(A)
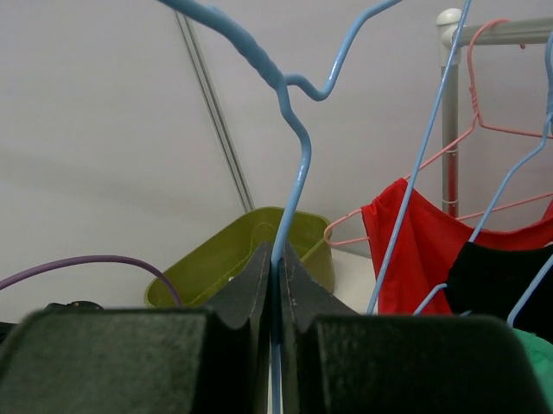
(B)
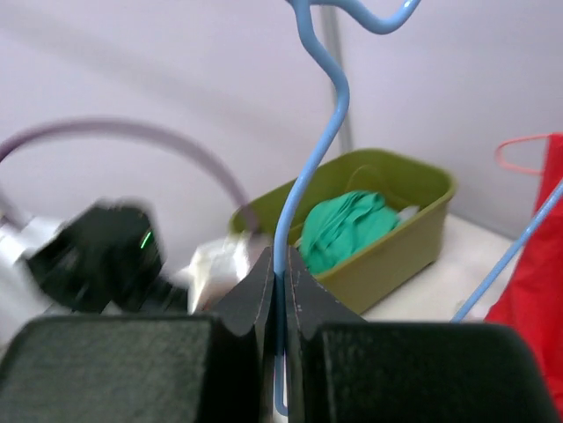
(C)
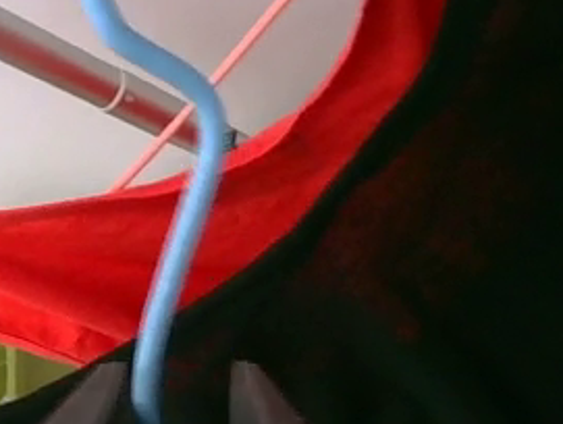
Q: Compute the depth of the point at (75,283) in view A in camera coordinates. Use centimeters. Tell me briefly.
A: Looks like 79.8 cm.
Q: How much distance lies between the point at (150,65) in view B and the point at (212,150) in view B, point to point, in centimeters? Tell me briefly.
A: approx 22.5 cm
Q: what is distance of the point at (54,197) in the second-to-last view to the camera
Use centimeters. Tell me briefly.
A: The camera is 69.0 cm from the point at (54,197) in the second-to-last view.
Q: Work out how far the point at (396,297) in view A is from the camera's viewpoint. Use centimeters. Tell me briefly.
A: Maybe 46.2 cm.
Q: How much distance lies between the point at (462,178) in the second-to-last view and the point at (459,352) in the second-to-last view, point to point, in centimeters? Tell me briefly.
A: About 81.6 cm, straight-line.
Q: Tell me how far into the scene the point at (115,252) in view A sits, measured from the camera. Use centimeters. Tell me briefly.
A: That's 85.5 cm.
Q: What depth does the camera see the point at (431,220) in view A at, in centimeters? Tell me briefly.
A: 41.9 cm or so.
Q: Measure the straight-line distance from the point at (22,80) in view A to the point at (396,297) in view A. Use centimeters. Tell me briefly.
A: Just about 80.2 cm.
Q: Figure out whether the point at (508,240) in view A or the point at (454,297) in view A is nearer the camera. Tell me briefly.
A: The nearer one is the point at (454,297) in view A.
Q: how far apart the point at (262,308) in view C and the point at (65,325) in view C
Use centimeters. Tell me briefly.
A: They're about 17.2 cm apart.
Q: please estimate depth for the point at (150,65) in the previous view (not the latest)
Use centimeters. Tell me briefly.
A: Somewhere near 68.8 cm.
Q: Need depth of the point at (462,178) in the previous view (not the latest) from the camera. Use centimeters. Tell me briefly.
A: About 74.8 cm from the camera.
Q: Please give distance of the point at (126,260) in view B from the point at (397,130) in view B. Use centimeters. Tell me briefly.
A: The distance is about 75.1 cm.
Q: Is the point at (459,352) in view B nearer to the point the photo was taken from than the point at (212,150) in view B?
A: Yes
